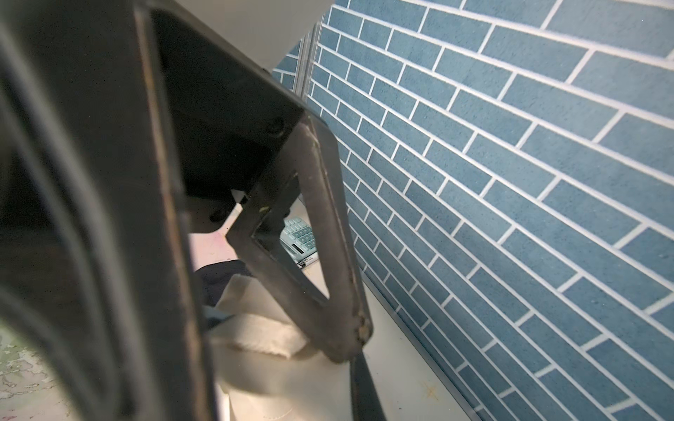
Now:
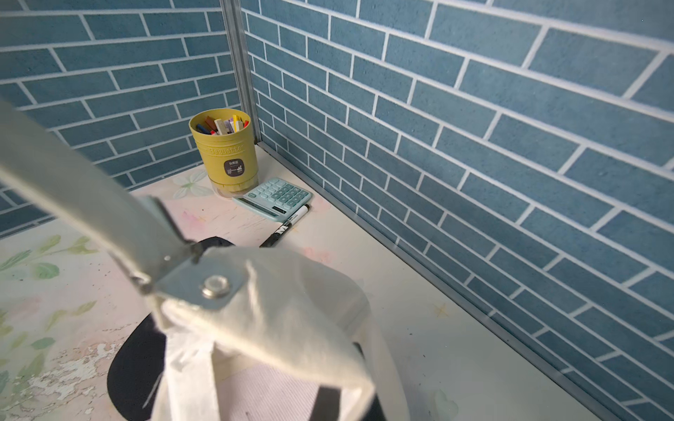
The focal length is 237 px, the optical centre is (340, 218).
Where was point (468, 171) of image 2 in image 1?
[479, 265]
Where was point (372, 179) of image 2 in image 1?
[388, 245]
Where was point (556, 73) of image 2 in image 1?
[563, 211]
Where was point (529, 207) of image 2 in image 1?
[529, 312]
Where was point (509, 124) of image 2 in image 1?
[520, 237]
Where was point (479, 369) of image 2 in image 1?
out of view
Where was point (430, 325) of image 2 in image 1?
[419, 404]
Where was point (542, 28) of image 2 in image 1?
[556, 176]
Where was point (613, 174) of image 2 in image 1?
[603, 304]
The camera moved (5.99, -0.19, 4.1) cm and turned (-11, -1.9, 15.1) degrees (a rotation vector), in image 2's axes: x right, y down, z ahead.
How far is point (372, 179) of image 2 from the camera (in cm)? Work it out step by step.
In image 1: (388, 245)
Lens distortion: small
Corrected for the turn = (388, 245) rotated by (11, 1.9, -15.1) degrees = (396, 185)
Shift in x = 396 − 372 = 24 px
Pixels from centre = 396 − 340 = 56 px
Depth = (focal length × move right − pixels from centre × move ahead) ÷ shift = (237 × 5.99 − 56 × 4.1) ÷ 24 = (1419.63 − 229.6) ÷ 24 = 1190.03 ÷ 24 = 49.6 cm
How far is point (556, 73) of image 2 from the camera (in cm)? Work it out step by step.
In image 1: (563, 211)
Lens distortion: small, but non-square pixels can throw off triangulation
Estimated depth ≈ 25.1 cm
